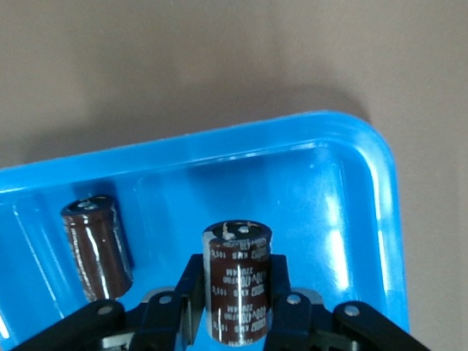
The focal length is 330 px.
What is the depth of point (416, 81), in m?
0.180
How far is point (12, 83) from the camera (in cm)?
19.9
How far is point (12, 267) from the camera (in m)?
0.221
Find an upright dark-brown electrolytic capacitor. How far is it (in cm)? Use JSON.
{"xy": [237, 280], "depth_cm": 13.6}
